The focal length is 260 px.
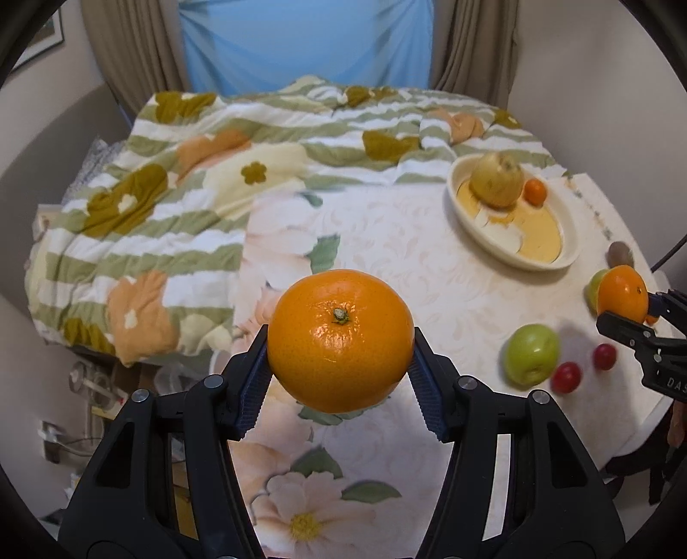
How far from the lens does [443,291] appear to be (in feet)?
0.786

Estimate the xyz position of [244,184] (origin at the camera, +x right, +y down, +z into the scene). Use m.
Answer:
(-0.242, -0.193, 0.602)

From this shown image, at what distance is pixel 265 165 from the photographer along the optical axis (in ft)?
2.036

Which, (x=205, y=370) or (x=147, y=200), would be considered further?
(x=147, y=200)

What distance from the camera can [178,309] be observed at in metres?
0.445

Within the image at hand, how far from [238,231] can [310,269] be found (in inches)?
14.29

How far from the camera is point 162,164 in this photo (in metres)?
0.632

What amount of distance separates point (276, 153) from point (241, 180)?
0.117 metres

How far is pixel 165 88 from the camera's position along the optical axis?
35.21 inches

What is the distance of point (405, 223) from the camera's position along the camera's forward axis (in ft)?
0.954

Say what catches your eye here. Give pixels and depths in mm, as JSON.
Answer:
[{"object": "striped flowered blanket", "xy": [142, 214], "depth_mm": 603}]

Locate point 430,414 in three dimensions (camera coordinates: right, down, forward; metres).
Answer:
(0.029, 0.049, 0.073)

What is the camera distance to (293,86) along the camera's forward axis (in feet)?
3.252

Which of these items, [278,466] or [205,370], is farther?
[205,370]

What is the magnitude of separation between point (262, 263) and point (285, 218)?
0.218ft

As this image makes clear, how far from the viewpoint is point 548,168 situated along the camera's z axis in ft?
2.218

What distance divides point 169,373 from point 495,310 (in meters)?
0.684

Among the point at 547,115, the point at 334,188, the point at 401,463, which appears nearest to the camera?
the point at 401,463
